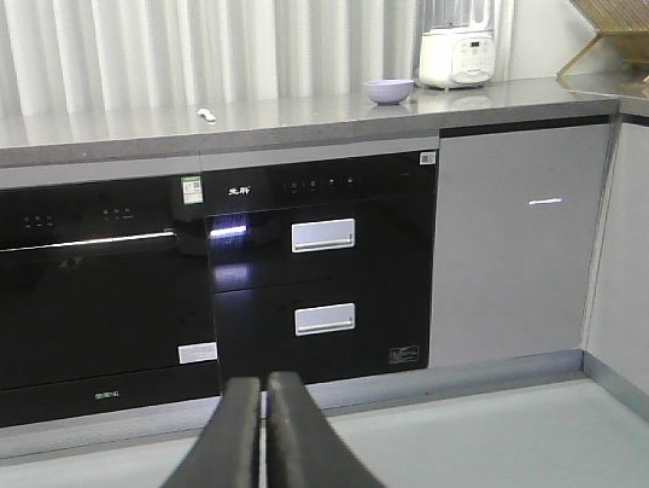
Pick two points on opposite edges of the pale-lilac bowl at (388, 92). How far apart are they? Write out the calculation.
True size ≈ 11.7 cm
Edge pixels: (367, 93), (412, 91)
Size in the image = sqrt((412 - 367)^2 + (93 - 91)^2) = 45 px
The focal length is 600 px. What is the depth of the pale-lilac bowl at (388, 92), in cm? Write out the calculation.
Depth = focal length * true size / size in the image = 600 * 11.7 / 45 = 156.0 cm
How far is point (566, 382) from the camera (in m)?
1.798
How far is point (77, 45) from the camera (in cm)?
188.2
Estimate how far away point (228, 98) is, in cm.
196.3
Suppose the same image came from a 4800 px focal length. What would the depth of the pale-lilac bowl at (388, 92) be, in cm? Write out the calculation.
Depth = focal length * true size / size in the image = 4800 * 11.7 / 45 = 1248.0 cm
